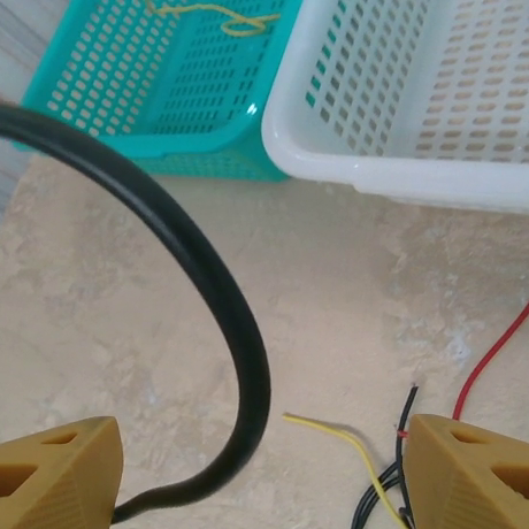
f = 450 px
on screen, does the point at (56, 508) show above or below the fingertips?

below

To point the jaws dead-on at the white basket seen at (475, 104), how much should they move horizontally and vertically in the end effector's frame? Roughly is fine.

right 13 cm, up 4 cm

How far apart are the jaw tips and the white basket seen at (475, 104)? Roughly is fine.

28 cm

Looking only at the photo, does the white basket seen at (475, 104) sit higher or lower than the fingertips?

higher

